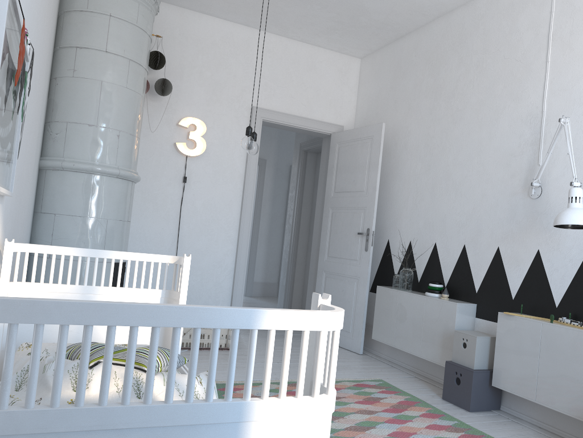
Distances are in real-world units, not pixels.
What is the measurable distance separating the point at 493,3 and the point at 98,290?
338 cm

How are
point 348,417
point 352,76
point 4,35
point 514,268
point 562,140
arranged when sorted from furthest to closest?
1. point 352,76
2. point 514,268
3. point 562,140
4. point 348,417
5. point 4,35

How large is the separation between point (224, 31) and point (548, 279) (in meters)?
3.49

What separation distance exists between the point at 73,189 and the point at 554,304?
128 inches

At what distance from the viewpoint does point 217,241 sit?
4.73 meters

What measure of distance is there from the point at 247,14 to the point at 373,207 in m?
2.08

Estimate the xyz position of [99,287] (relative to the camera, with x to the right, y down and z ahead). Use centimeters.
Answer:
(-76, 25, 200)

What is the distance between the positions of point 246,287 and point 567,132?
5613 millimetres

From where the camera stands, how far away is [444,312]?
356 centimetres

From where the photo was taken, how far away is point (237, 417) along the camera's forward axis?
788 mm

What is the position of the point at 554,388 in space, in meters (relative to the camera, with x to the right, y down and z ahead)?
(1.42, 0.89, 2.73)

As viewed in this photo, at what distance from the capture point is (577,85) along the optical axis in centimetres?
300

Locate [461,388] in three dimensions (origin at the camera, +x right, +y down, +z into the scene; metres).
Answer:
(1.07, 1.04, 3.18)

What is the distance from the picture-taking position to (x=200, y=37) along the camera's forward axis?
4649mm

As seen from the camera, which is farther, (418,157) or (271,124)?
(271,124)

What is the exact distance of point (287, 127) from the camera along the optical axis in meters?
5.06

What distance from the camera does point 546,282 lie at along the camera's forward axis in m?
3.04

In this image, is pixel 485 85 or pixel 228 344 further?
pixel 228 344

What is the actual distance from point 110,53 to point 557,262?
3.33m

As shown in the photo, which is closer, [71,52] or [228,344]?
[71,52]

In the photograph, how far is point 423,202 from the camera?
4173 millimetres

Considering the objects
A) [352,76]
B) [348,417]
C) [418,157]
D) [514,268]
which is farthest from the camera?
[352,76]

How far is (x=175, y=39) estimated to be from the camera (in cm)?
455
